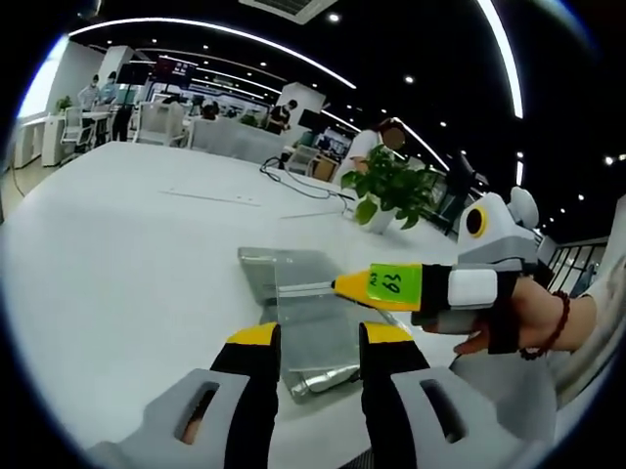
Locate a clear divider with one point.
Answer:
(305, 294)

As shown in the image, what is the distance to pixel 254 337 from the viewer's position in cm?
8.7

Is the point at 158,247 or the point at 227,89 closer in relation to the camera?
the point at 158,247

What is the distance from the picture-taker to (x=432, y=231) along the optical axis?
155.1 centimetres

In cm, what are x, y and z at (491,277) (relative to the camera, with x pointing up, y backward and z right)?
(-2.5, -8.4, 9.8)

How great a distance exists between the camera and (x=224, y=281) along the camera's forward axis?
0.263 m

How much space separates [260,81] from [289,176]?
5.773m

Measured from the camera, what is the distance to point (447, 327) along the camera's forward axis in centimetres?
10.1

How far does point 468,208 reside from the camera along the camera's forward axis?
155 mm

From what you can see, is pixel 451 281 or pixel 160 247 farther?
pixel 160 247

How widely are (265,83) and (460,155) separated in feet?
18.627

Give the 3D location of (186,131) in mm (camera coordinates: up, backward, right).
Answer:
(1017, -1558, -1310)

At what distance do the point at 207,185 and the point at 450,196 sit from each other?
6.837 ft

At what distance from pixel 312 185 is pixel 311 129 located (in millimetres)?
3209

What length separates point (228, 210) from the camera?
0.456 m

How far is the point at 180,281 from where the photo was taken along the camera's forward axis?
223mm

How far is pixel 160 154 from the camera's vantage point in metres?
0.622

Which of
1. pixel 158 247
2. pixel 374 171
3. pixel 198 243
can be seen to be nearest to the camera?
pixel 158 247
